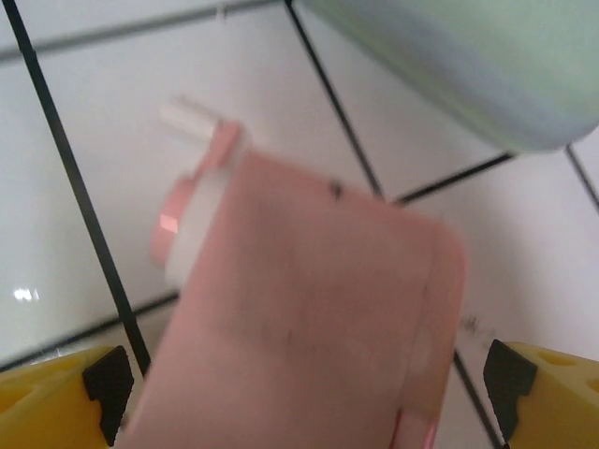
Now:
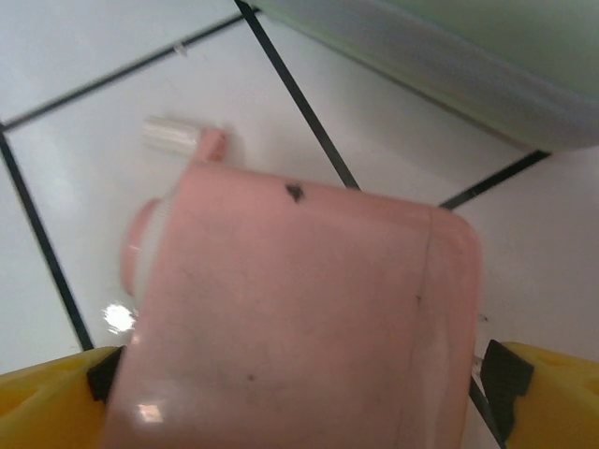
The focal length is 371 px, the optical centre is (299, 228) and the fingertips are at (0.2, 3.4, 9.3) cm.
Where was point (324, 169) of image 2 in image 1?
[347, 158]
